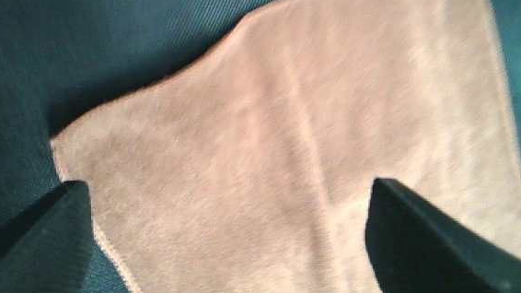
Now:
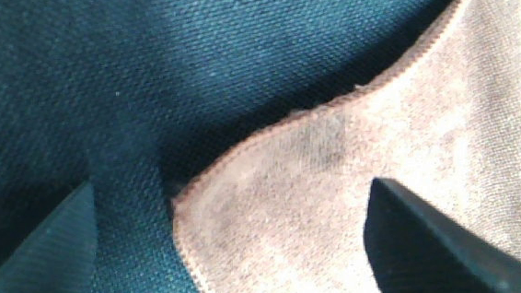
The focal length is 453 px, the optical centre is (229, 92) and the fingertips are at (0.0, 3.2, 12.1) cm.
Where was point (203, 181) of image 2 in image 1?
[73, 132]
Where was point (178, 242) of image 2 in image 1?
[59, 172]
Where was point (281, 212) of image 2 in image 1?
[130, 157]
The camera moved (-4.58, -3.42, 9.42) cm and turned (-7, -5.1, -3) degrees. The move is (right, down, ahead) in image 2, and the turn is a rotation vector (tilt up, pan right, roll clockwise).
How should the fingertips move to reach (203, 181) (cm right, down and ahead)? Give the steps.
In image 1: (73, 132)
Lens distortion: small
With the camera's turn undone = (73, 132) rotated by (7, 5.1, 3) degrees = (117, 69)
Disparity in y = 69 - 181 = -112 px
Pixels from centre = 69 - 92 = -23 px
Depth = (focal length * move down - pixels from centre * move ahead) / disparity = (453 * (-3.42) - (-23) * 9.42) / (-112) = (-1549.26 - (-216.66)) / (-112) = -1332.6 / (-112) = 11.9 cm
Right of the camera = (x - centre x) * depth / focal length = (203 - 229) * 11.9 / 453 = -0.7 cm
Down from the camera = (y - centre y) * depth / focal length = (181 - 92) * 11.9 / 453 = 2.3 cm
Offset = (right, down, depth) - fingertips = (-0.7, 2.3, 11.9) - (0.0, 3.2, 12.1) = (-0.7, -0.9, -0.2) cm
Is that point where the fingertips would close? yes
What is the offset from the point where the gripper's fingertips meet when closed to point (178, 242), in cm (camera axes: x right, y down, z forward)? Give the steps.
In image 1: (59, 172)
Lens distortion: small
With the camera's turn undone = (59, 172) rotated by (7, 5.1, 3) degrees = (103, 107)
Disparity in y = 107 - 242 = -135 px
Pixels from centre = 107 - 92 = 15 px
Depth = (focal length * move down - pixels from centre * move ahead) / disparity = (453 * (-3.42) - 15 * 9.42) / (-135) = (-1549.26 - 141.3) / (-135) = -1690.56 / (-135) = 12.5 cm
Right of the camera = (x - centre x) * depth / focal length = (178 - 229) * 12.5 / 453 = -1.4 cm
Down from the camera = (y - centre y) * depth / focal length = (242 - 92) * 12.5 / 453 = 4.1 cm
Offset = (right, down, depth) - fingertips = (-1.4, 4.1, 12.5) - (0.0, 3.2, 12.1) = (-1.4, 0.9, 0.4) cm
Is that point where the fingertips would close? maybe
